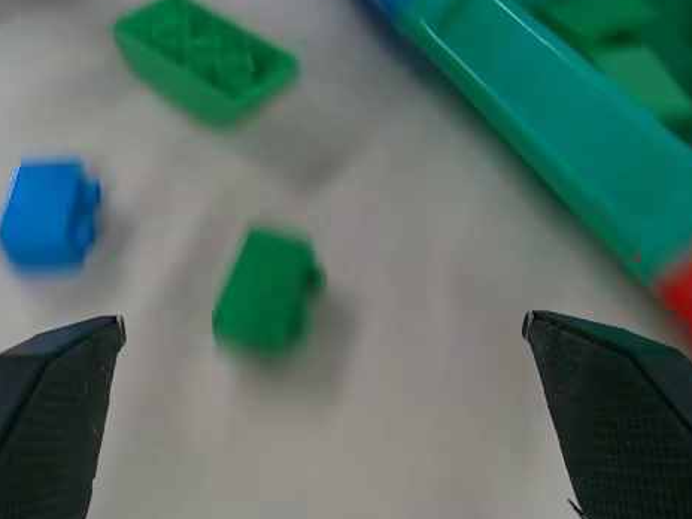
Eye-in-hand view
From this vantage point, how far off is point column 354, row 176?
Around 0.204 m.
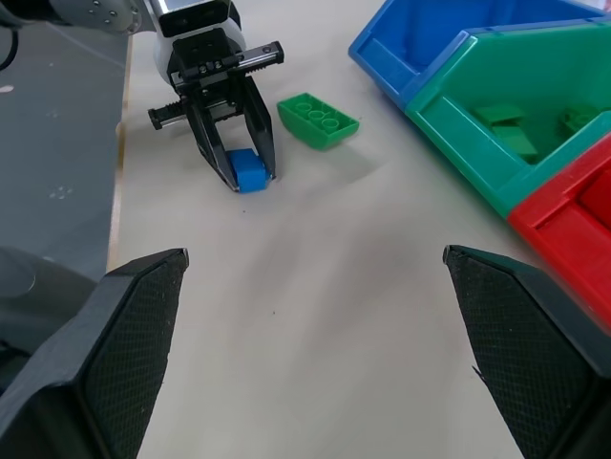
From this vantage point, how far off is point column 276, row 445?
Around 0.163 m.
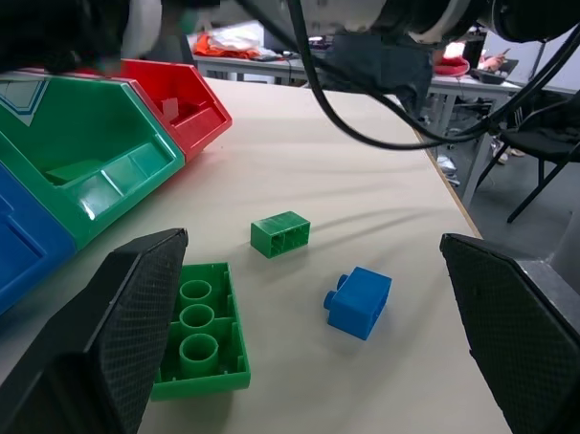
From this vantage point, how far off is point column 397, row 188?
Around 0.337 m.
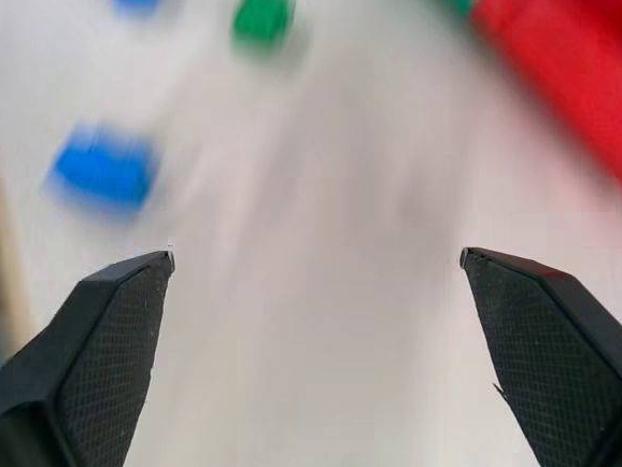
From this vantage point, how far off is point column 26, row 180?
Around 0.181 m.
